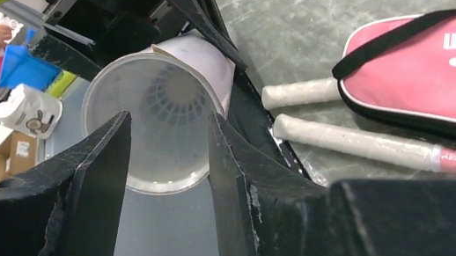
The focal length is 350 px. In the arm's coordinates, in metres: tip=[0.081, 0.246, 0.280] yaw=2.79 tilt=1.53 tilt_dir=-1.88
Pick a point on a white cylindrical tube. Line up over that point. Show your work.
White cylindrical tube: pixel (382, 147)
Going straight down, the gripper lands at: (389, 229)
Error right in the image ≈ 0.022 m, ignoring height (the point only appears left of the landing spot because of the viewpoint)
Error up in the image ≈ 0.066 m
Image right, in the arm's axes = (cos(yaw), sin(yaw)) = (cos(2.79), sin(2.79)) = (-0.939, 0.344)
Image up, in the arm's axes = (-sin(yaw), cos(yaw)) = (-0.344, -0.939)
Move = error right × image right + error up × image up = 0.022 × (-0.939, 0.344) + 0.066 × (-0.344, -0.939) = (-0.043, -0.054) m
Goal = tip + move = (0.081, 0.246) + (-0.043, -0.054) = (0.038, 0.192) m
Distance to move = √((-0.043)² + (-0.054)²) = 0.069 m
Lined up already (within 0.02 m)? 0.069 ≥ 0.02, so no
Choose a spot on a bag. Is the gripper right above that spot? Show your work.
Bag: pixel (394, 74)
Going straight down, the gripper lands at: (389, 229)
Error right in the image ≈ 0.058 m
Error up in the image ≈ 0.121 m
Image right, in the arm's axes = (cos(yaw), sin(yaw)) = (cos(2.79), sin(2.79)) = (-0.939, 0.344)
Image up, in the arm's axes = (-sin(yaw), cos(yaw)) = (-0.344, -0.939)
Move = error right × image right + error up × image up = 0.058 × (-0.939, 0.344) + 0.121 × (-0.344, -0.939) = (-0.096, -0.094) m
Goal = tip + move = (0.081, 0.246) + (-0.096, -0.094) = (-0.015, 0.152) m
Distance to move = √((-0.096)² + (-0.094)²) = 0.134 m
Lined up (within 0.02 m)? 0.134 ≥ 0.02, so no
